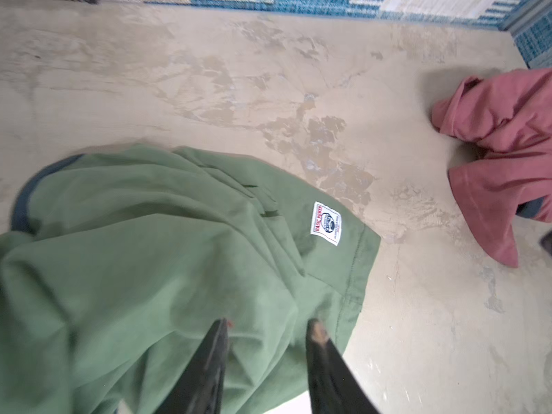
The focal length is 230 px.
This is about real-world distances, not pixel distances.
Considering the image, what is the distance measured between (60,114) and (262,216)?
0.812 feet

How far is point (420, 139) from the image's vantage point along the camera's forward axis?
0.37 meters

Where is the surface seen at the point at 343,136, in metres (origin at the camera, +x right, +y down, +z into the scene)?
(0.095, -0.096, 0.336)

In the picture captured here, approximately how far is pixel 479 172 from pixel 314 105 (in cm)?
25.0

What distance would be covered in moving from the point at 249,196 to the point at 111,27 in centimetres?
27.6

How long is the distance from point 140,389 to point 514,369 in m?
0.44

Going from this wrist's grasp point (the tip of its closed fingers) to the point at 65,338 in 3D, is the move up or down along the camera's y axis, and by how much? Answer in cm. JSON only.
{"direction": "down", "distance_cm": 3.2}

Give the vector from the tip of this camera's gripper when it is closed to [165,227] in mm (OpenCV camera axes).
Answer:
(-78, -34, 75)

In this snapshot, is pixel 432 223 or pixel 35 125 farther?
pixel 432 223

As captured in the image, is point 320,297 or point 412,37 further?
point 412,37

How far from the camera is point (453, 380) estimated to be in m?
0.29

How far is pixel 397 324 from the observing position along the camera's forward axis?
0.29 meters

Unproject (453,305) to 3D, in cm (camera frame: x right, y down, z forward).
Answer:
(23.1, 12.0, 31.7)

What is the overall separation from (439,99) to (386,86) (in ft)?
0.34

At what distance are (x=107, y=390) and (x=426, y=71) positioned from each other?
578 millimetres

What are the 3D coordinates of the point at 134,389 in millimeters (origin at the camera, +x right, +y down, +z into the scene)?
(-107, 128, 173)

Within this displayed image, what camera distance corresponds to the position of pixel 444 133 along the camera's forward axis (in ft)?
1.23

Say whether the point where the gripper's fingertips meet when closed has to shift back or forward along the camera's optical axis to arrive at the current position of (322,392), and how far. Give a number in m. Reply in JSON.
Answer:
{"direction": "back", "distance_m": 0.020}

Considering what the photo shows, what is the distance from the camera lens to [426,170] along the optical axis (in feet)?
1.18

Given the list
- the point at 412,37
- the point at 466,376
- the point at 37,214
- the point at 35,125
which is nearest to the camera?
the point at 37,214

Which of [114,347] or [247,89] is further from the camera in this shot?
[247,89]

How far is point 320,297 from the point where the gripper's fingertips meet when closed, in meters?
0.19

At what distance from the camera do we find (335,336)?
0.27 metres

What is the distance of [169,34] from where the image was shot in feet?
0.99

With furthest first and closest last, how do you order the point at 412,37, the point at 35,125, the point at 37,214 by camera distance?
1. the point at 412,37
2. the point at 35,125
3. the point at 37,214

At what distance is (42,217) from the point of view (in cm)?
18.0

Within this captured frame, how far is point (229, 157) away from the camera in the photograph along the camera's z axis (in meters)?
0.28
